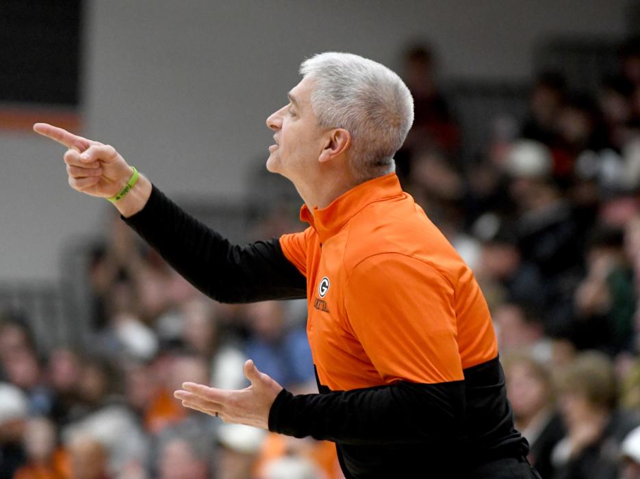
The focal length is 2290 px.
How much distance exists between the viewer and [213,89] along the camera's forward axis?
20.3 meters

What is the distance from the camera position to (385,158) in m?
5.32

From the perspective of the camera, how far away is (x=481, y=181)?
17.0 metres

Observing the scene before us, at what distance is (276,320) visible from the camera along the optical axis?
13976mm

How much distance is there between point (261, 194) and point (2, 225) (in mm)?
2281

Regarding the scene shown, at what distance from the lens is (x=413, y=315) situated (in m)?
4.72

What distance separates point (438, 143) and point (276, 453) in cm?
791

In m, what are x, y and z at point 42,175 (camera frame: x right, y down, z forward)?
(-2.44, -0.56, 20.04)

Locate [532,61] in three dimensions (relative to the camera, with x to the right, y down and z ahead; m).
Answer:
(1.94, -1.62, 20.88)

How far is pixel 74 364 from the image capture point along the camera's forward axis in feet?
49.1

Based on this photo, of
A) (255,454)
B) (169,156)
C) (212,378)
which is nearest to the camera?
(255,454)

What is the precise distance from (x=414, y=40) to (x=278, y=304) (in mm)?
6829

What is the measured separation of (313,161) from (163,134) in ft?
49.0

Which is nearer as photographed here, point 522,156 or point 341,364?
point 341,364

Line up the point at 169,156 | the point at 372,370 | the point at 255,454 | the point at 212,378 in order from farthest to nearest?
the point at 169,156 → the point at 212,378 → the point at 255,454 → the point at 372,370

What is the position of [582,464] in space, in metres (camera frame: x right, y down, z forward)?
(1.06, 0.91, 9.25)

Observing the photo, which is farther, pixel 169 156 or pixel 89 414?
pixel 169 156

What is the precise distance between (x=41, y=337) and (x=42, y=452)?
6442 millimetres

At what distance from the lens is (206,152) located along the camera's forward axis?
2026 centimetres

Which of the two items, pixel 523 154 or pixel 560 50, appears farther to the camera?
pixel 560 50

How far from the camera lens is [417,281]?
15.7 feet

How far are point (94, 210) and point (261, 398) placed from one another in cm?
1518

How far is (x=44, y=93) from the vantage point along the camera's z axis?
20.0 m
